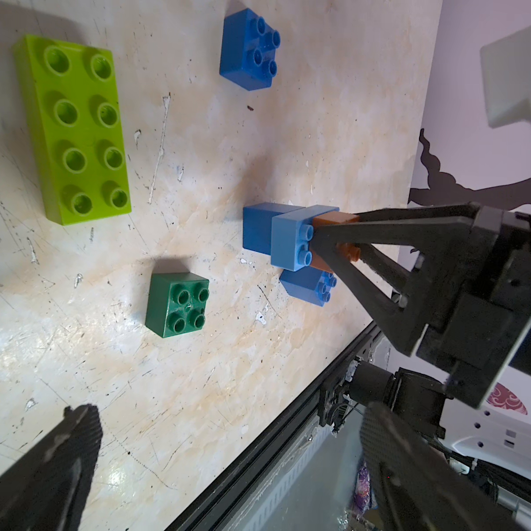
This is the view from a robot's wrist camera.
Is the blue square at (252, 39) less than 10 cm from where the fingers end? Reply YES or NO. NO
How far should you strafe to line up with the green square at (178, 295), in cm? 2.8 cm to the left
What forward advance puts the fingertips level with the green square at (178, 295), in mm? ~78 mm
